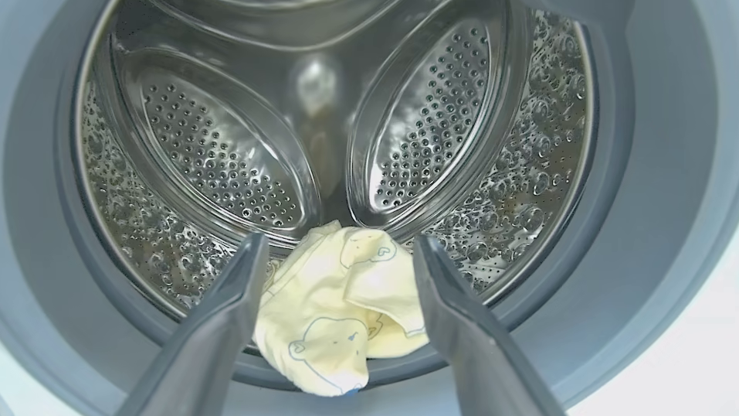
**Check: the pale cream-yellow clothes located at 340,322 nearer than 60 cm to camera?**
yes

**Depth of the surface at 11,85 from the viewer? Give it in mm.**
approximately 98 mm

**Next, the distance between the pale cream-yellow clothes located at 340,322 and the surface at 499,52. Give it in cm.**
approximately 36.8 cm

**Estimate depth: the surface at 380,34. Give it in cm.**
approximately 40.8 cm

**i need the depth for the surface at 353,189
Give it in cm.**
approximately 52.0 cm

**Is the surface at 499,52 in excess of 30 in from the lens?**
no

